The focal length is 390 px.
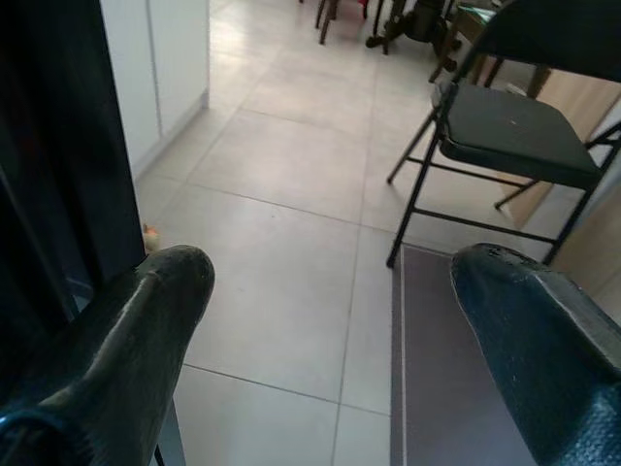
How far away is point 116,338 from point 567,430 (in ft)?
0.24

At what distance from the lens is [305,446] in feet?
2.47

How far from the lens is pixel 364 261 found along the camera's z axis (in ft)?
3.62

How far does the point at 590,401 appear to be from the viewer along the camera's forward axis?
0.06 m

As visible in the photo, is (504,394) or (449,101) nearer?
(504,394)

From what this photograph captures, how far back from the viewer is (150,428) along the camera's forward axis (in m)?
0.07

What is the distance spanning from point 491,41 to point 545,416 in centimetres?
87.9

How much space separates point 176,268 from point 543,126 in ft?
3.77

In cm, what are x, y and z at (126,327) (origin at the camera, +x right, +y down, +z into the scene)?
(-3.0, 1.6, 6.4)

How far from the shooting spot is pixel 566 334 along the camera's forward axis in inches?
2.50

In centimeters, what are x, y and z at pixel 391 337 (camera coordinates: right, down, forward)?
(19.3, 26.3, 94.7)

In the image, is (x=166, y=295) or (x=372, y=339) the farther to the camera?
(x=372, y=339)

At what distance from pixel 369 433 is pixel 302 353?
21.1 centimetres

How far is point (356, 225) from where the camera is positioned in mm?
1206

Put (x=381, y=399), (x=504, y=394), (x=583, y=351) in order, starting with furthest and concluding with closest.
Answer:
(x=381, y=399) > (x=504, y=394) > (x=583, y=351)

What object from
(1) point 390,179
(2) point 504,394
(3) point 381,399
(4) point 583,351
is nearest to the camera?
(4) point 583,351

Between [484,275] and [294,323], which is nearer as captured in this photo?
[484,275]

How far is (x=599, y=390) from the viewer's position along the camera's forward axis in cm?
5.7

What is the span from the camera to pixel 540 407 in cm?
6.9

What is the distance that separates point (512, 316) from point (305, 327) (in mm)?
877

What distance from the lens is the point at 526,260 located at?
0.266 ft

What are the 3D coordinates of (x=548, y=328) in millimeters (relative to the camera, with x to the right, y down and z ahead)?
(40, 17, 67)

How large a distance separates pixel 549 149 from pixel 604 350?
3.403 feet
